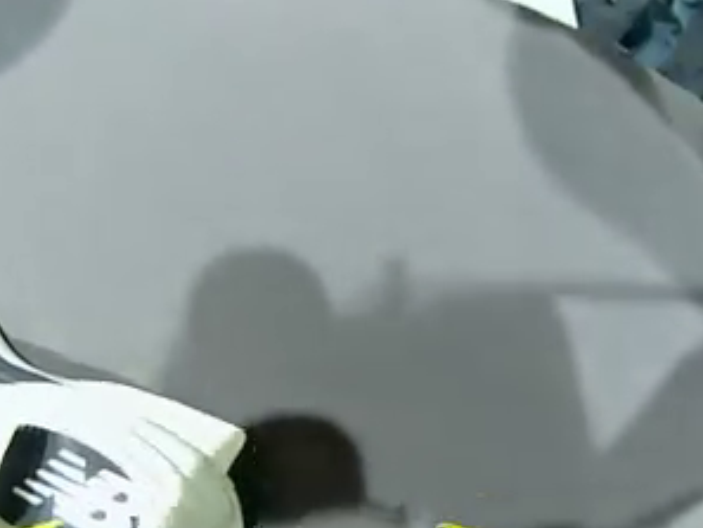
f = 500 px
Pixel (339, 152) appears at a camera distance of 10.2 in.
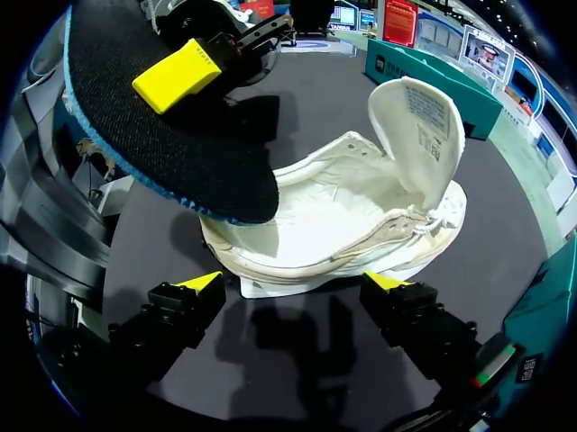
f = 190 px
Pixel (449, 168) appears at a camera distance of 2.9 in.
